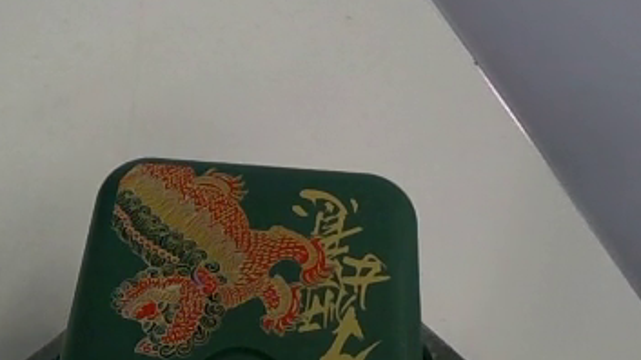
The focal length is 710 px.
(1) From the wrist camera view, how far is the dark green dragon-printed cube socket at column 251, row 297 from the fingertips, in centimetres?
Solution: Approximately 4.1 centimetres.
